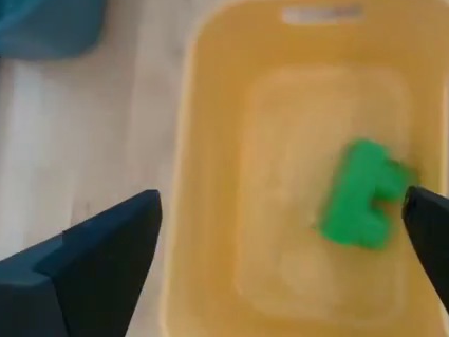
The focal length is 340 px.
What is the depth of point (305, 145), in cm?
25.1
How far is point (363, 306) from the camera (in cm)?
22.2
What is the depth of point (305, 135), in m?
0.25
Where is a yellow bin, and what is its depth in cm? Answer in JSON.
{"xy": [217, 168], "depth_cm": 21.7}
